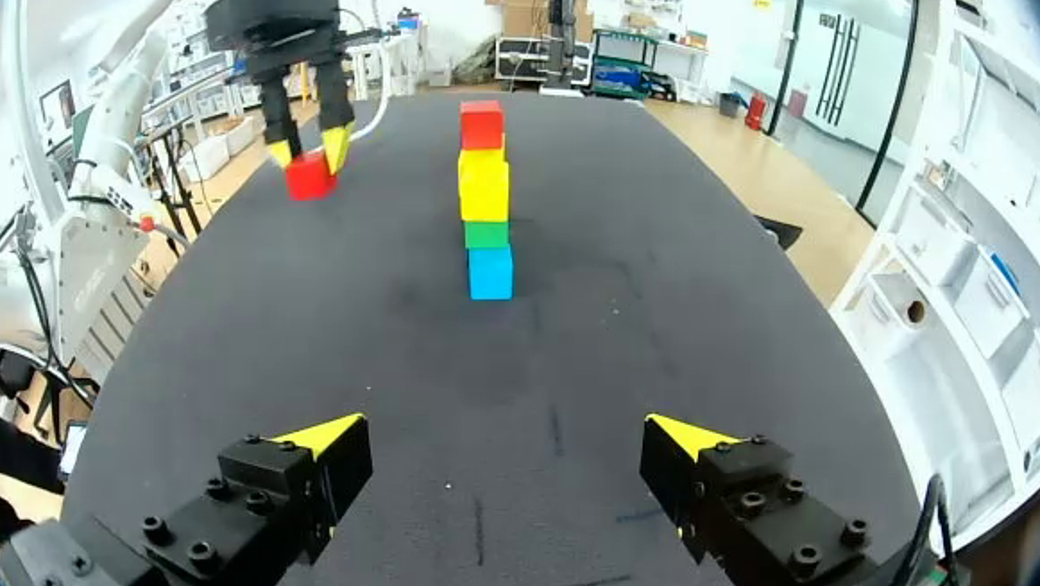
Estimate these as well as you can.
Determine whether the yellow cube located at (482, 180) is wider than 50 mm. True or false?
false

Give the depth of the small red plastic cube located at (306, 176) relative to the camera. [millimeters] Roughly is fine. Just the number.
243

Tell me how far into the scene the yellow cube located at (482, 180) sits, measured from the camera. [millimeters] Roughly is fine. Just the number.
230

